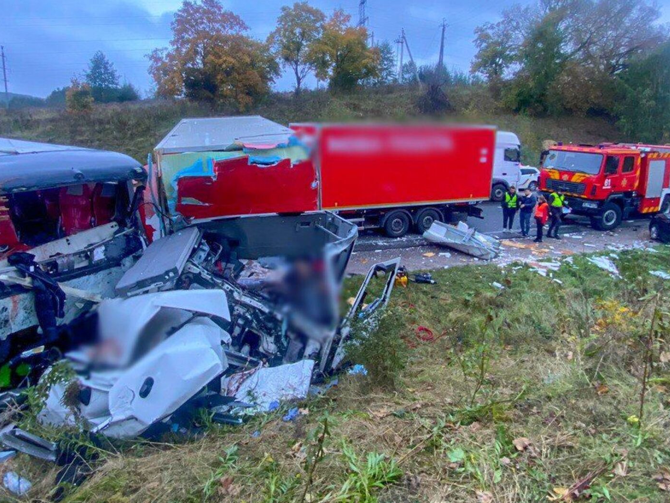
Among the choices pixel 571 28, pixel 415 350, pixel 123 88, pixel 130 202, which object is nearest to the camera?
pixel 571 28

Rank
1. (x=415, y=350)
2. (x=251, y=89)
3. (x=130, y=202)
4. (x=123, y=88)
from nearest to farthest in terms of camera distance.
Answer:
(x=130, y=202) < (x=251, y=89) < (x=415, y=350) < (x=123, y=88)

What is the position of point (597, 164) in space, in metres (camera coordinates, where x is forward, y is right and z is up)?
(12.66, 6.49, 2.16)

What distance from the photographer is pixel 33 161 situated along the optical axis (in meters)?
2.90

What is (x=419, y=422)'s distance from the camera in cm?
312

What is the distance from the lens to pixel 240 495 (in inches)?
100

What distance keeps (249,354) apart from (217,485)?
4.74 ft

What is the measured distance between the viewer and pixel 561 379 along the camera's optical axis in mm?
3622

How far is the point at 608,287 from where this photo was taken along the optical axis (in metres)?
7.40

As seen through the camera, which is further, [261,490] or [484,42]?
[261,490]

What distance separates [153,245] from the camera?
10.7ft

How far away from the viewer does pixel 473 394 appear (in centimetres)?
343

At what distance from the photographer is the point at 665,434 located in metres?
2.90

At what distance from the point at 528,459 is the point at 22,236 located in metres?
3.00

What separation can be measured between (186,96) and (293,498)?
389 centimetres

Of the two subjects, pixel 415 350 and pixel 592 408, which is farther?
pixel 415 350

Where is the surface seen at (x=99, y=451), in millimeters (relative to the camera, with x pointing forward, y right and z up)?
(2864, -1422, -1206)

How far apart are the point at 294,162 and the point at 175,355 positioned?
859 mm

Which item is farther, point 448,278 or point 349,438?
point 448,278

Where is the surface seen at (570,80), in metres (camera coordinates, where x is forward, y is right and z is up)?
(2.67, 1.23, 0.90)

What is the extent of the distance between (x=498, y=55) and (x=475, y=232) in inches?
356

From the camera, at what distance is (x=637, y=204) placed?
13.8 meters

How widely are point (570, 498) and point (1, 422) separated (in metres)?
3.66
